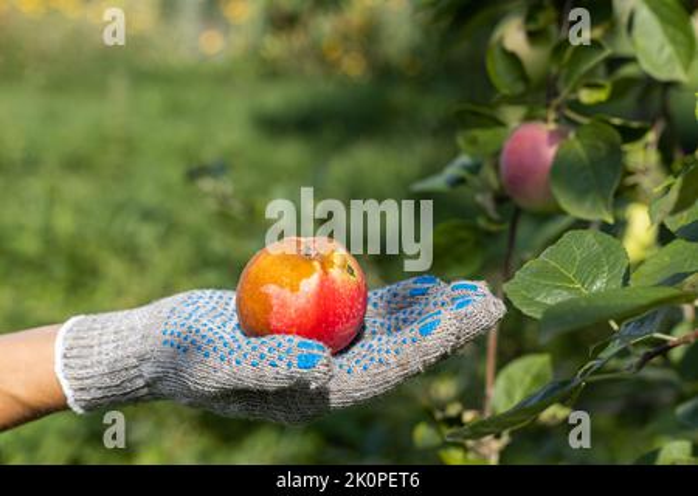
Input: Before the grasp: does the red apple located at (x=303, y=292) fit within a 2 in grip aperture? Answer yes or no.
Output: No.
Input: Give me the longest visible dimension of the gray knit glove.
Output: 9.2 in.
